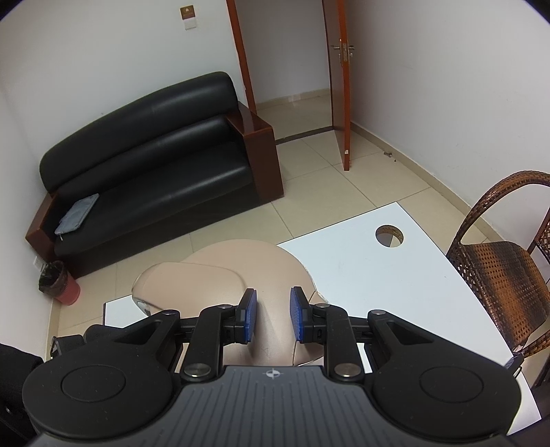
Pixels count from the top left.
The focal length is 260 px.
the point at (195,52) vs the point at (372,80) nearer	the point at (195,52)
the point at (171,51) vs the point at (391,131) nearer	the point at (171,51)
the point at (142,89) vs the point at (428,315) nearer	the point at (428,315)
